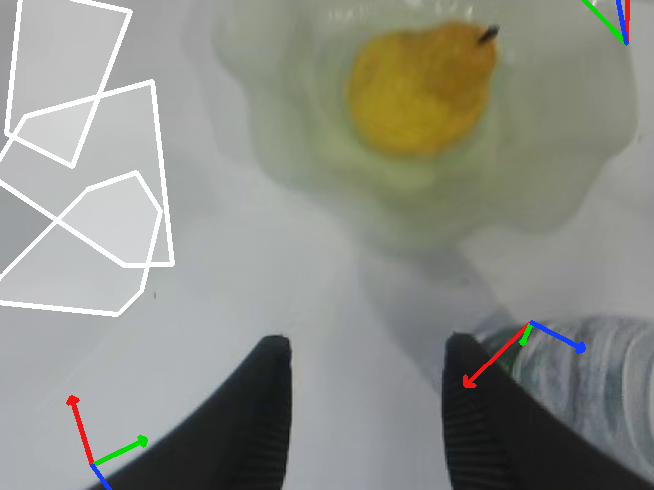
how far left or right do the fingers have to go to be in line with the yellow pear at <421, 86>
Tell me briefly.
Approximately 0.027 meters to the right.
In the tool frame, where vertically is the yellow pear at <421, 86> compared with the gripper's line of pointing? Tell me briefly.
I'd say 0.038 meters up.
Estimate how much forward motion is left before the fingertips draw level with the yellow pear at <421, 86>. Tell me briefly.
0.175 meters more.
